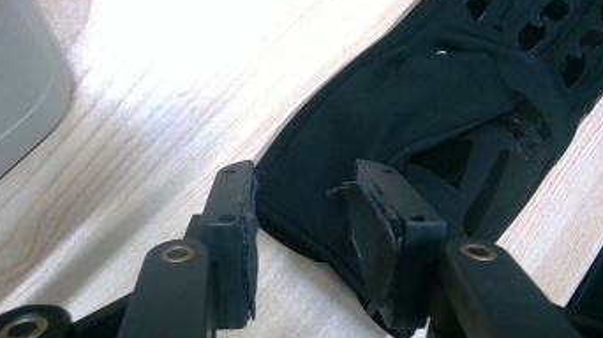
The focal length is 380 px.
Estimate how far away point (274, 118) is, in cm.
16.5
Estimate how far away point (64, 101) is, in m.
0.141
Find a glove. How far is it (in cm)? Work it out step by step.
Pixel: (459, 102)
Opposite edges: (378, 44), (530, 196)
Span in pixels = √((530 − 378)² + (196 − 44)²) = 215 px
Physical span ≈ 9.5 cm
Distance from the camera = focal length × physical span ÷ span in pixels = 380 × 9.5 ÷ 215 = 16.8 cm
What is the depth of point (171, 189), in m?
0.152
